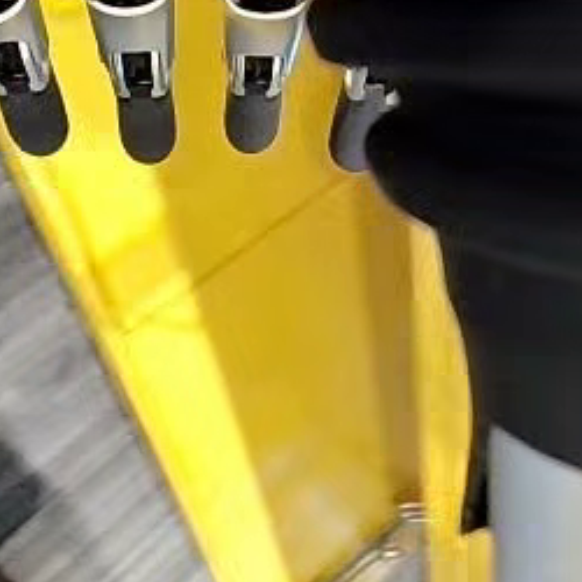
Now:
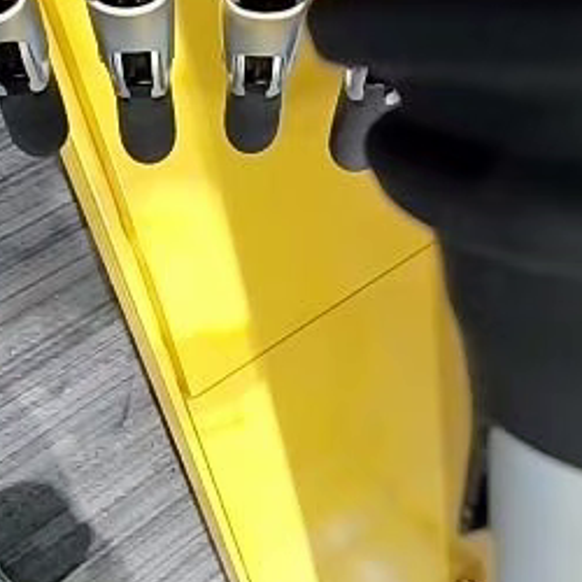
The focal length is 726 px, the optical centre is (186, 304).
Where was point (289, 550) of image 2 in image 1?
[233, 478]
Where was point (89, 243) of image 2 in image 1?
[14, 190]
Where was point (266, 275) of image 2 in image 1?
[191, 210]
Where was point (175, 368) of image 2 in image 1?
[109, 305]
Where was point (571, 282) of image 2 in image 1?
on the gripper
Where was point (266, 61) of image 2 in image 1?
on the gripper
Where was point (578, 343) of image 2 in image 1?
on the gripper
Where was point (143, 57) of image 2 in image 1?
on the gripper
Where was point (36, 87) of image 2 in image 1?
on the gripper
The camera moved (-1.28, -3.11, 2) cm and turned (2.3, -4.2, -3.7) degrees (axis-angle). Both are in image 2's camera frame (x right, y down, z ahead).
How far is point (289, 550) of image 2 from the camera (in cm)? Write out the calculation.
In image 1: (233, 478)
Lens distortion: small
Corrected for the turn = (233, 478) rotated by (-2.3, 4.2, 3.7) degrees = (275, 515)
Parallax in y = 515 - 550 = -35 px
Pixels from centre = 515 - 304 = 211 px
Depth = (focal length * move down - pixels from centre * move ahead) / parallax = (726 * (-3.11) - 211 * 2) / (-35) = (-2257.86 - 422) / (-35) = -2679.86 / (-35) = 76.6 cm
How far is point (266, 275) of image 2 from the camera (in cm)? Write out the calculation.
In image 1: (191, 210)
Lens distortion: small
Corrected for the turn = (191, 210) rotated by (-2.3, 4.2, 3.7) degrees = (249, 241)
Parallax in y = 241 - 275 = -34 px
Pixels from centre = 241 - 304 = -63 px
Depth = (focal length * move down - pixels from centre * move ahead) / parallax = (726 * (-3.11) - (-63) * 2) / (-34) = (-2257.86 - (-126)) / (-34) = -2131.86 / (-34) = 62.7 cm
